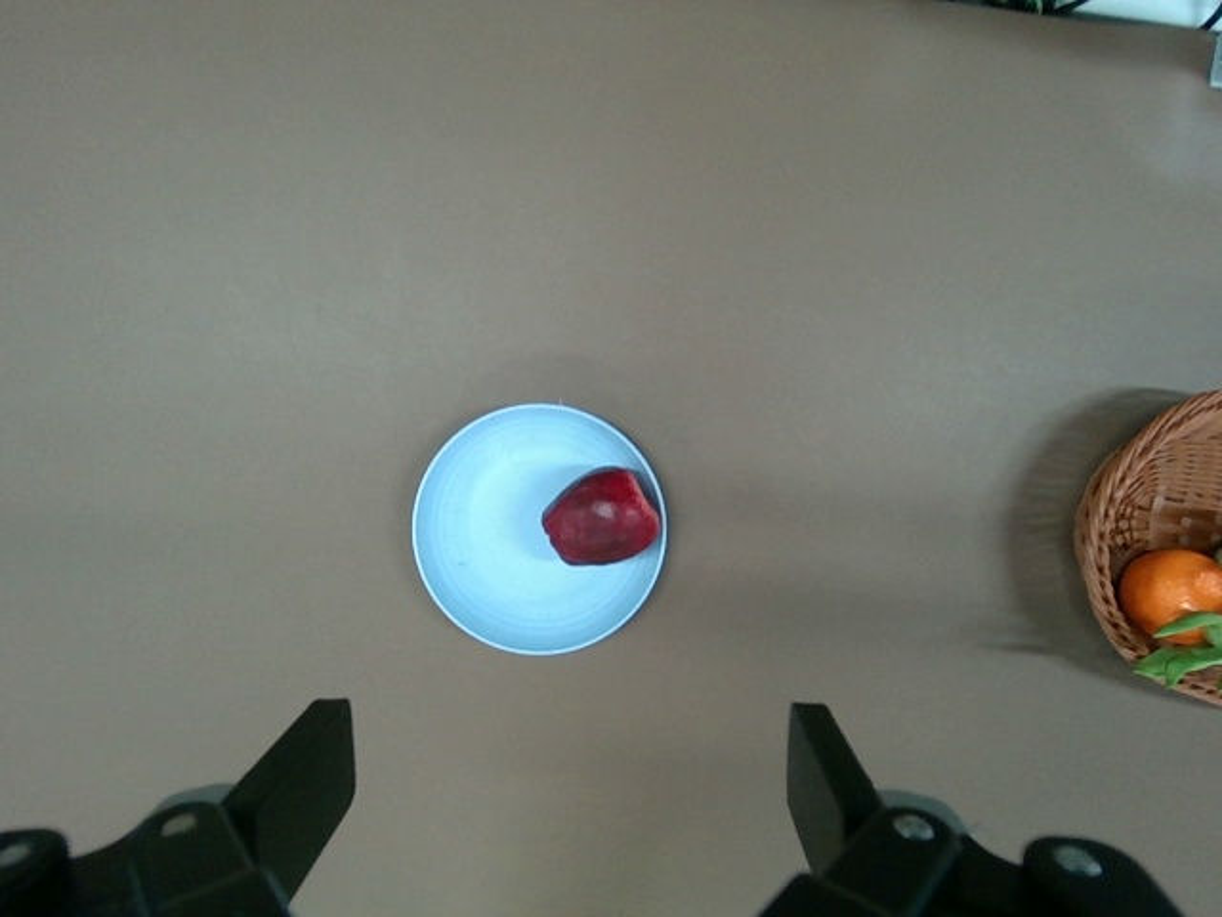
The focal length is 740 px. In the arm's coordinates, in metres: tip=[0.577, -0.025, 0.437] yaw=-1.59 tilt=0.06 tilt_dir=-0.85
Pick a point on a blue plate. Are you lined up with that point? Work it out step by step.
Blue plate: pixel (493, 574)
Spot straight below the gripper: (581, 528)
Gap right in the image ~ -0.072 m
Gap up in the image ~ -0.043 m
Image right, in the arm's axes = (cos(yaw), sin(yaw)) = (cos(-1.59), sin(-1.59)) = (-0.019, -1.000)
Image up, in the arm's axes = (-sin(yaw), cos(yaw)) = (1.000, -0.019)
Move = gap right * image right + gap up * image up = -0.072 * (-0.019, -1.000) + (-0.043) * (1.000, -0.019) = (-0.042, 0.073) m
Target = tip + move = (0.577, -0.025) + (-0.042, 0.073) = (0.535, 0.048) m
Distance to move = sqrt((-0.042)**2 + 0.073**2) = 0.084 m
Lined up (within 0.02 m)? 0.084 >= 0.02, so no
